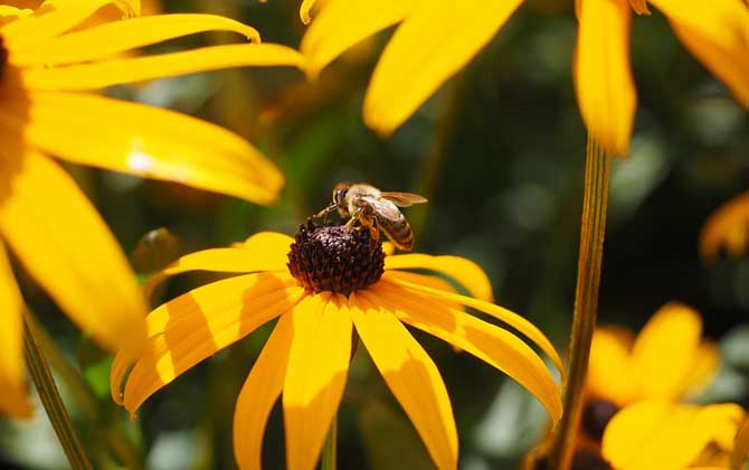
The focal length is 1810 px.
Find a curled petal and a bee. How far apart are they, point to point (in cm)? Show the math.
Curled petal: at (126, 37), depth ≈ 25.3 cm
Bee: at (375, 210), depth ≈ 30.9 cm
Difference in the image plane ≈ 4.2 cm
Depth difference = 30.9 − 25.3 = 5.6 cm
Straight-line distance = √(difference in the image plane² + depth difference²) = √(4.2² + 5.6²) = 7.0 cm
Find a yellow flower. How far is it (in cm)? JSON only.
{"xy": [652, 359], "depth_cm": 37.6}
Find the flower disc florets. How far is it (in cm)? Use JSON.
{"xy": [335, 259], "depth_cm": 29.0}
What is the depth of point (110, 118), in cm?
23.6
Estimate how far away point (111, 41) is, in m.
0.253
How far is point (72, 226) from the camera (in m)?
0.224
